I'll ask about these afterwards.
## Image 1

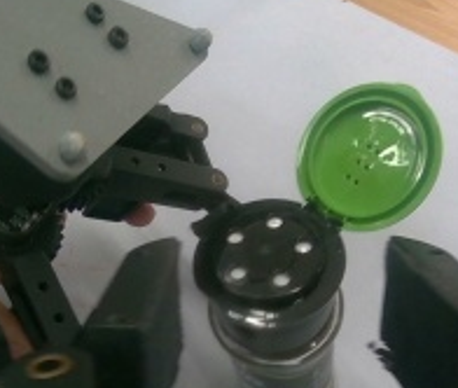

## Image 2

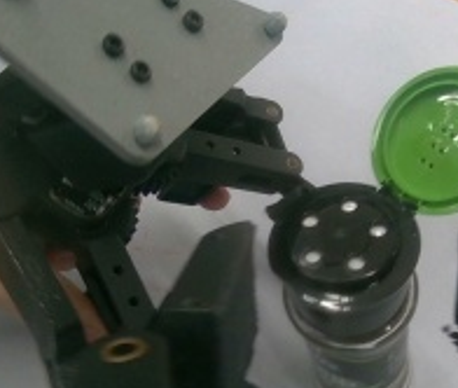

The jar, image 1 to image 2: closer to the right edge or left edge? Right edge.
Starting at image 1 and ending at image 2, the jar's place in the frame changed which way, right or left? Right.
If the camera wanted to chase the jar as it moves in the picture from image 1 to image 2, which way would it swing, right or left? Right.
